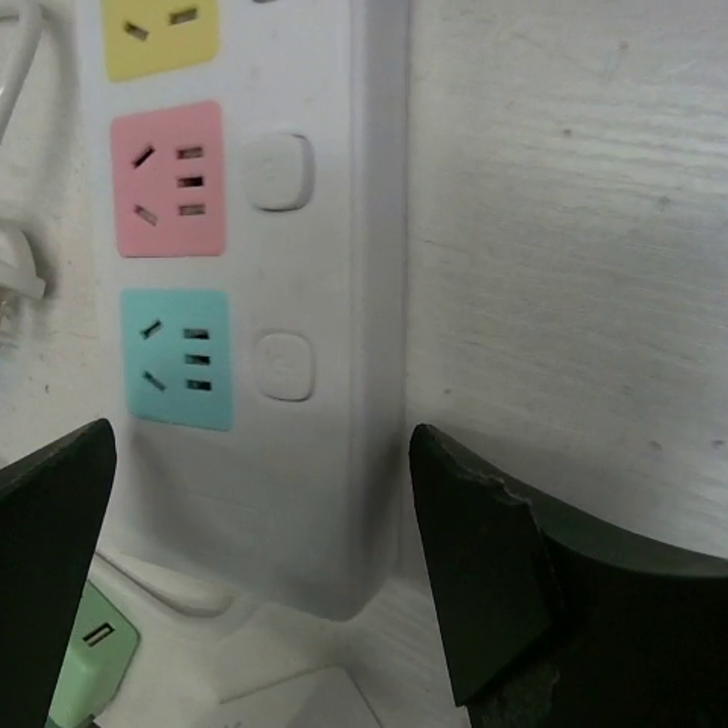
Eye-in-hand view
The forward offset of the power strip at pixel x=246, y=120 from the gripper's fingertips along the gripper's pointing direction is 4.0 cm.
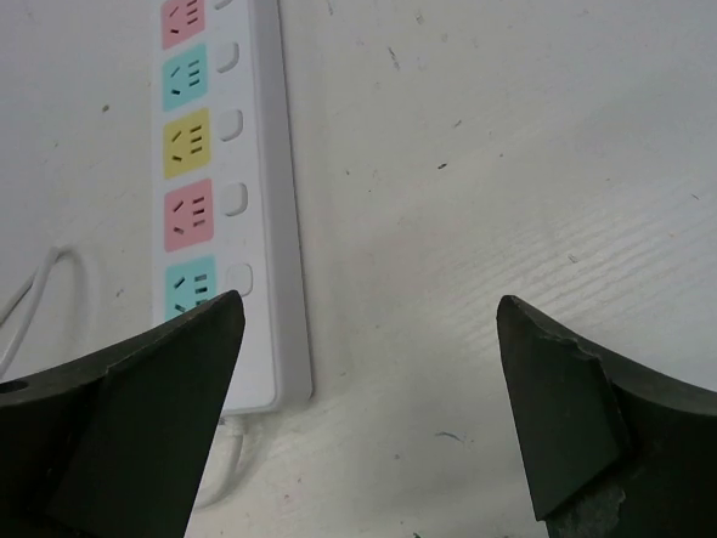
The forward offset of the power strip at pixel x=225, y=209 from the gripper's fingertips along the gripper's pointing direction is 8.5 cm.
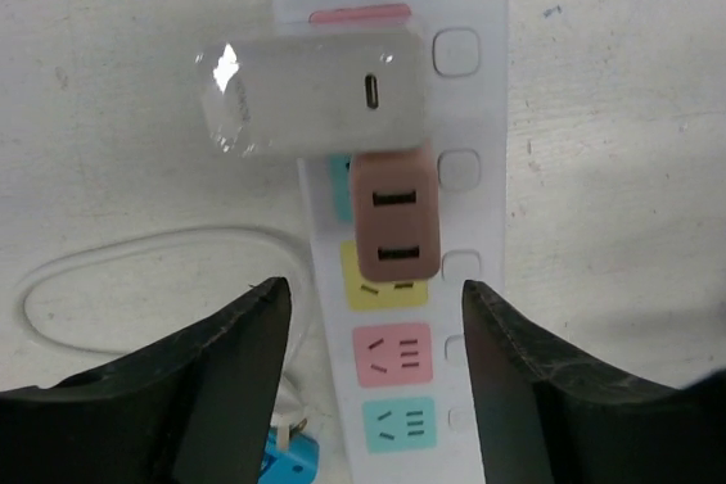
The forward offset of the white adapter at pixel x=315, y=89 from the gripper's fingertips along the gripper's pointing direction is 2.1 cm.
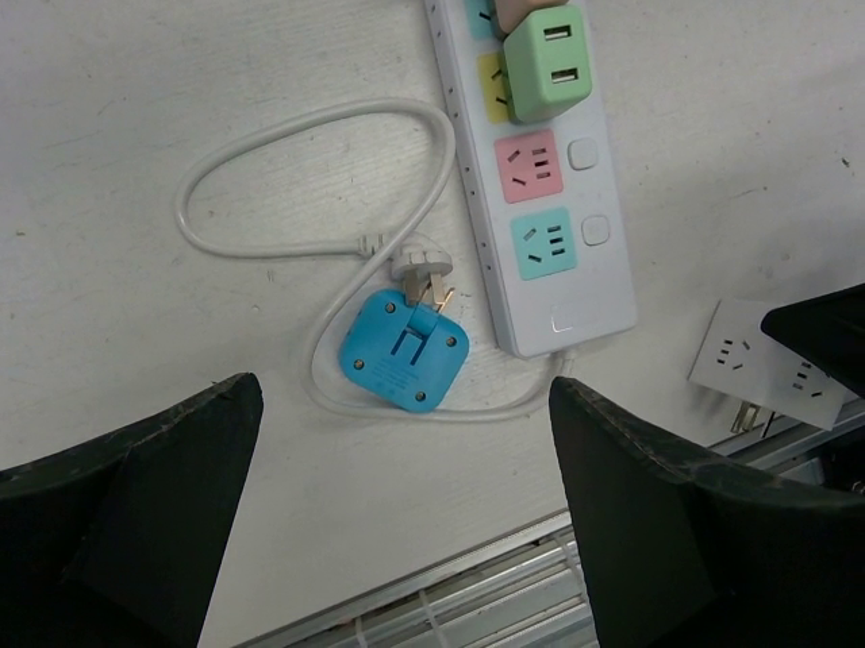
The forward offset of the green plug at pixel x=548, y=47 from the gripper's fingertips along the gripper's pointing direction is 15.8 cm.
